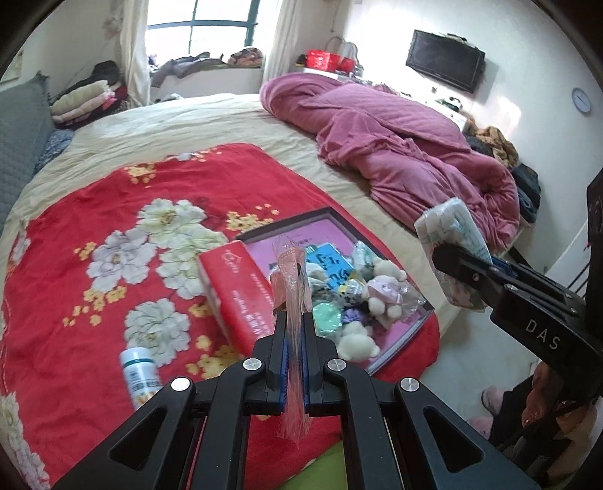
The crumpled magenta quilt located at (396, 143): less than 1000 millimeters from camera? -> Yes.
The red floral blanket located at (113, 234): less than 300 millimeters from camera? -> No.
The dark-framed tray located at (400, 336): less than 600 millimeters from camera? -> Yes.
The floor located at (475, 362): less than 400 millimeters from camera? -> No.
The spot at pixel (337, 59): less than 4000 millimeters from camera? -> Yes.
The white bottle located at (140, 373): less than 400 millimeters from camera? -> Yes.
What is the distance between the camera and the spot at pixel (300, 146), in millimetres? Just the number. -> 808
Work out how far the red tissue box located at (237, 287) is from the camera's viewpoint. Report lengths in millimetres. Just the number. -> 267
